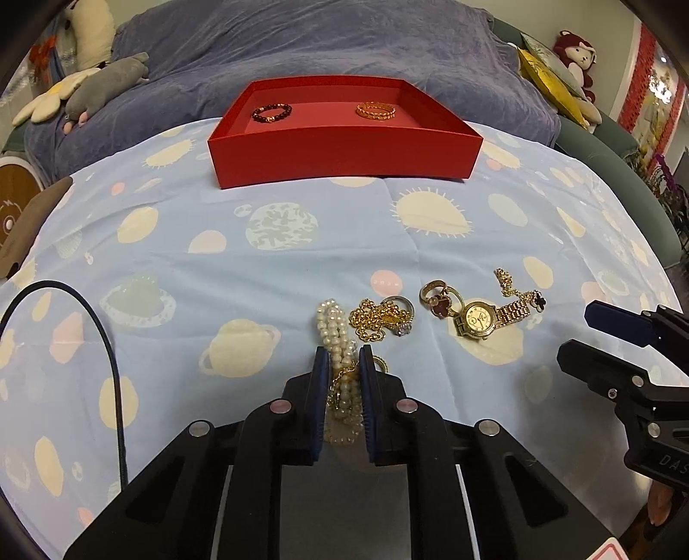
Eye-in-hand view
The additional distance from the camera to the point at x=435, y=172, beyond the point at x=311, y=361, is 9.5 centimetres.
Of the point at x=263, y=393 and the point at x=378, y=434, the one in front from the camera's view is the point at x=378, y=434.
Of the point at x=274, y=358 and the point at x=235, y=169, the more remote from the camera is the point at x=235, y=169.
Looking through the camera, the point at x=420, y=205 is about 20.6 centimetres away.
As the crow flies, the point at x=378, y=434 to the point at x=311, y=361 is 6.6 centimetres.
